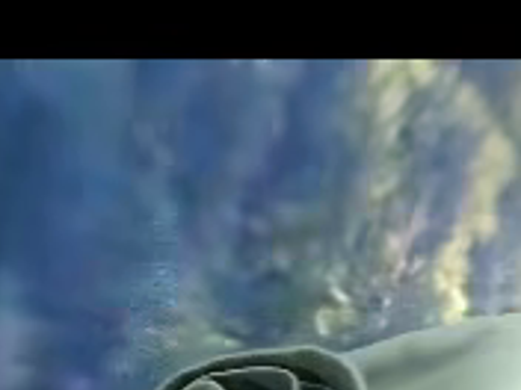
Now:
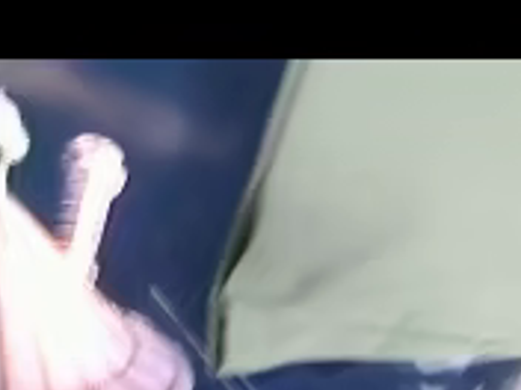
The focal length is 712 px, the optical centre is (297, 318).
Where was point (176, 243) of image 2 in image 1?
out of view
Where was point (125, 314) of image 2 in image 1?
out of view
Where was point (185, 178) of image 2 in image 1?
out of view
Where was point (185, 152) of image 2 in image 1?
out of view
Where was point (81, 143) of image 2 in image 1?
out of view
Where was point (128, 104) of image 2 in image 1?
out of view
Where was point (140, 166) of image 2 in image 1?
out of view
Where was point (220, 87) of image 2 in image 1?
out of view
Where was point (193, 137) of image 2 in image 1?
out of view
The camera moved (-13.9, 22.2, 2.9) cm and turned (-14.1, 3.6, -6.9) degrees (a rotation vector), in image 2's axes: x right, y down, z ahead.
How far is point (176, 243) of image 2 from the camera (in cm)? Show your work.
Same point in image 1: out of view, so can't triangulate
Depth ~ 25.1 cm
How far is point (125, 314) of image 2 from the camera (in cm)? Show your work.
Same point in image 1: out of view, so can't triangulate
Depth ~ 25.4 cm
